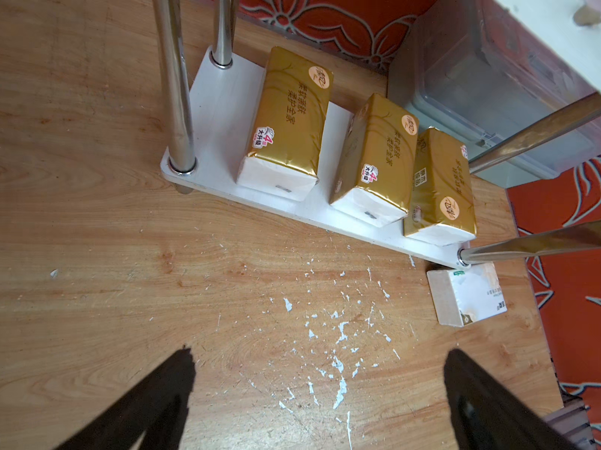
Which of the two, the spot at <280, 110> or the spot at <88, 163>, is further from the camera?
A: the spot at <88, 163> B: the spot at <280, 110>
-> A
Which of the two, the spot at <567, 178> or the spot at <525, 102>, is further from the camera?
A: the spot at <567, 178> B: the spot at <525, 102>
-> A
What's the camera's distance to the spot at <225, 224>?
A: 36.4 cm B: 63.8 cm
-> A
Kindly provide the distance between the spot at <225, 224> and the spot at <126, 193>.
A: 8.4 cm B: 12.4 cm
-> B
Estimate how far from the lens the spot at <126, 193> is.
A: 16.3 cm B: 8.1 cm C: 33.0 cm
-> C
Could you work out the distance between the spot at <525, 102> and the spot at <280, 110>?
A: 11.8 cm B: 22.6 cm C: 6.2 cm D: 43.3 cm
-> D
